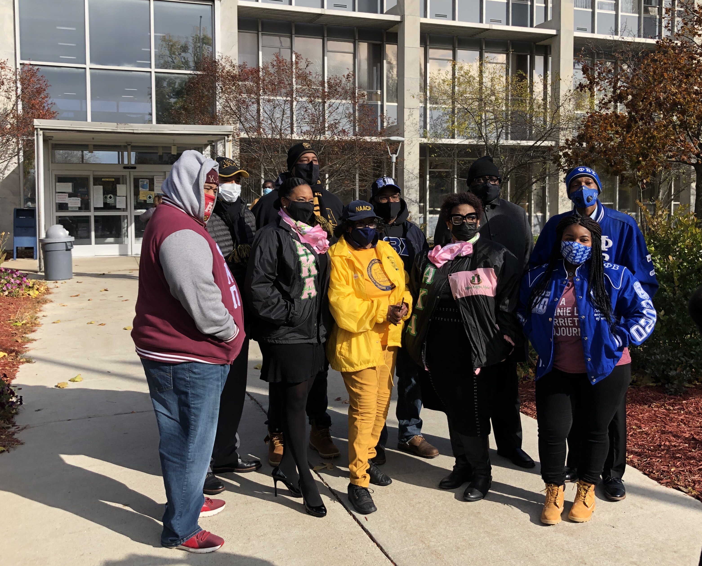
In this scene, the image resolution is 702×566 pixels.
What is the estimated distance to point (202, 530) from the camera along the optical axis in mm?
3459

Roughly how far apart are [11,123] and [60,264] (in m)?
6.63

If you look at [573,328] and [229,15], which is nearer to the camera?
[573,328]

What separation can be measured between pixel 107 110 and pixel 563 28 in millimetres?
17225

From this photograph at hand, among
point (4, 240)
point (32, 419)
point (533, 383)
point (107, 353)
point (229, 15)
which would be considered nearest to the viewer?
point (32, 419)

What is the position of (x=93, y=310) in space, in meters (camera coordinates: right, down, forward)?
(-4.26, 0.46, 10.42)

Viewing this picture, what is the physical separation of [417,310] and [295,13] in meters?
21.0

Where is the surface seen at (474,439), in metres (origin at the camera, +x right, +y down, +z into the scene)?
(0.79, 1.00, 4.04)

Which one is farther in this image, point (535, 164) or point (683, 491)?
point (535, 164)

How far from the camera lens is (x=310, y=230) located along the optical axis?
3979 millimetres

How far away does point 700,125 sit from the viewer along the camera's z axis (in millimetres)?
12258

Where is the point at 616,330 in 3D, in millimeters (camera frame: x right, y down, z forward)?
(1505, 270, 3574)

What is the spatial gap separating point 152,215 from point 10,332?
618 centimetres

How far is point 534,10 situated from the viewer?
84.8 ft

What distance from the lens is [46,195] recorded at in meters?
18.3

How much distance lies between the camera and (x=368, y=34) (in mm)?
24438

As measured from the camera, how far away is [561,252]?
12.2 ft

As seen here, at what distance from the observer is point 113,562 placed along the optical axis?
3.30 metres

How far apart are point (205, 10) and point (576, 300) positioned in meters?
18.7

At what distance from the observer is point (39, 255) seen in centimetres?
1443

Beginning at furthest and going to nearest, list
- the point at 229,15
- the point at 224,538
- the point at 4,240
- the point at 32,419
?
the point at 229,15
the point at 4,240
the point at 32,419
the point at 224,538

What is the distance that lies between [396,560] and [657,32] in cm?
2986

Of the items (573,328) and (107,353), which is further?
(107,353)
